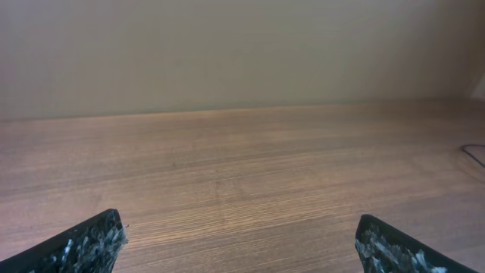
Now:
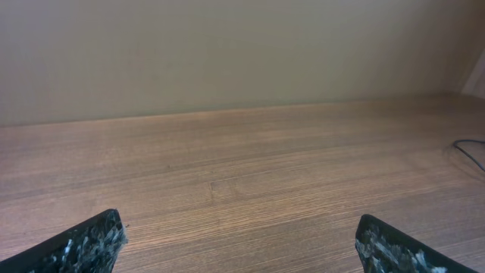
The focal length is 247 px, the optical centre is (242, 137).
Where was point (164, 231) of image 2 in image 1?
[169, 229]
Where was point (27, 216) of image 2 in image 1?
[34, 210]
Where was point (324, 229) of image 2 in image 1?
[329, 231]
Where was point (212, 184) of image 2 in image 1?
[217, 183]
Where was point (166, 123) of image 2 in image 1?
[171, 121]
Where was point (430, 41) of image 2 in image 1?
[438, 44]
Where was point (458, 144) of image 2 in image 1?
[466, 148]
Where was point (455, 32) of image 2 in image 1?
[464, 35]
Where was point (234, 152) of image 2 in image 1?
[239, 151]
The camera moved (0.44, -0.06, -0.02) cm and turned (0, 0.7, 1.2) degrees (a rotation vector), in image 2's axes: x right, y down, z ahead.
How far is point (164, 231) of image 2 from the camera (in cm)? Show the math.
In image 1: (169, 229)
Lens distortion: small
Without the rotation = (169, 229) rotated by (0, -0.7, -1.2) degrees = (168, 231)
Shift in x = 168 − 164 = 4 px, too small to triangulate
Estimated depth ≈ 30.2 cm
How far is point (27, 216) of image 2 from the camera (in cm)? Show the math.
In image 1: (34, 210)
Lens distortion: small
Without the rotation = (34, 210) rotated by (0, -0.7, -1.2) degrees = (30, 215)
Shift in x = 30 − 27 = 3 px, too small to triangulate
Estimated depth ≈ 31.5 cm
